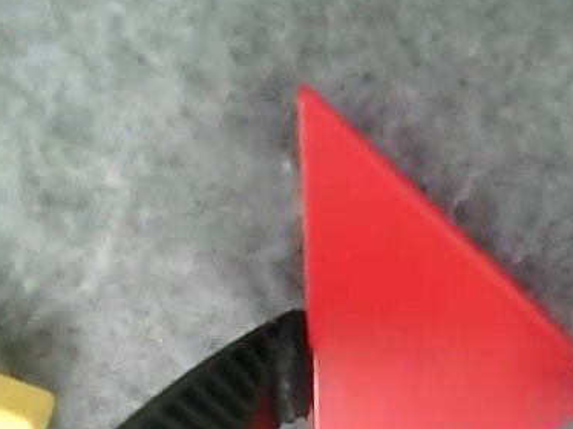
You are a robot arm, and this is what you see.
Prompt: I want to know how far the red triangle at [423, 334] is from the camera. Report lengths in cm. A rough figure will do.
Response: 11 cm

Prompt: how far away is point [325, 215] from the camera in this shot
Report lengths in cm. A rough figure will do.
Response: 10 cm

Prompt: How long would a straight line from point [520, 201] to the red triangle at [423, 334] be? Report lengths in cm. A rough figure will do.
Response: 3 cm

